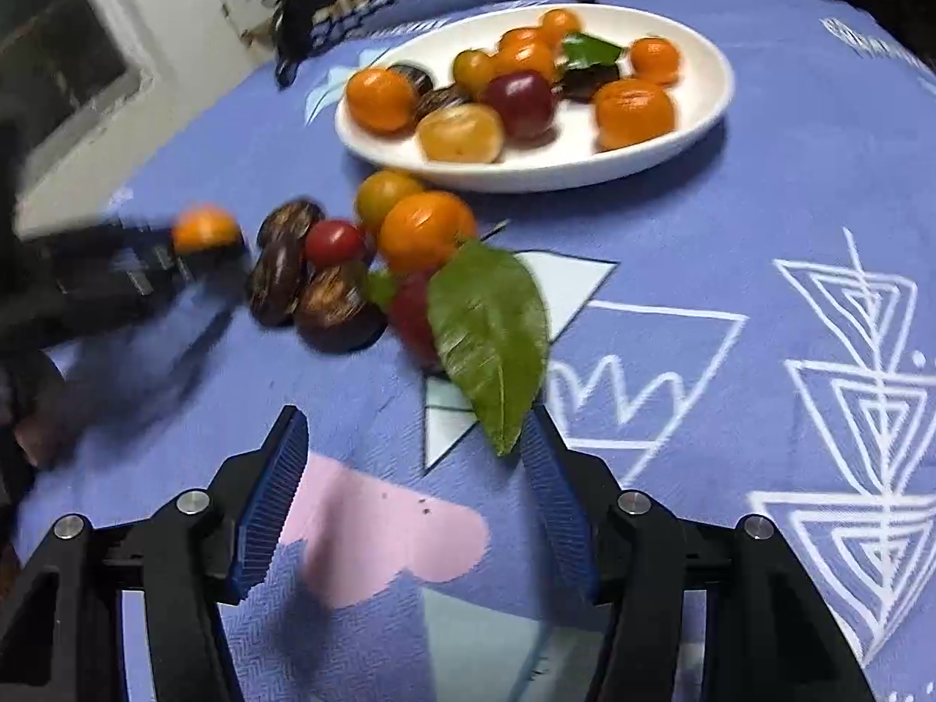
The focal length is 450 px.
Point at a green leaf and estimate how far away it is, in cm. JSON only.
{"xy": [488, 318], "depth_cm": 12.9}
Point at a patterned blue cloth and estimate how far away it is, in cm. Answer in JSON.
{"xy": [761, 355], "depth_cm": 13.1}
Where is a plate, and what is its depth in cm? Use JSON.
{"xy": [561, 172], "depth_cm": 17.8}
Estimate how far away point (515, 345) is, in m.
0.124
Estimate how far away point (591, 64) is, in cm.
23.1
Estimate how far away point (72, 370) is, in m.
0.251
